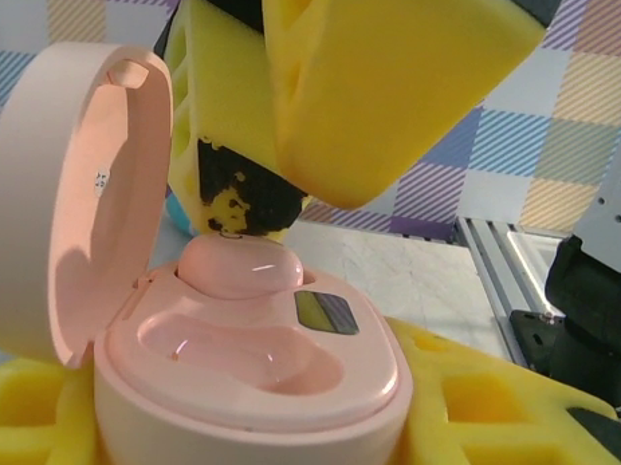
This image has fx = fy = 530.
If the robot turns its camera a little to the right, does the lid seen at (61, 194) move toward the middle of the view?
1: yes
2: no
2
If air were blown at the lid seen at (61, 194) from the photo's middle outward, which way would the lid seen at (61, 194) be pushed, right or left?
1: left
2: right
1
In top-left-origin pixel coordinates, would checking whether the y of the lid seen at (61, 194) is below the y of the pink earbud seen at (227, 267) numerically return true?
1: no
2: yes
2
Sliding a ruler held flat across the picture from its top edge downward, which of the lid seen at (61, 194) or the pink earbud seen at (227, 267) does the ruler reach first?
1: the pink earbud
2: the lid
2
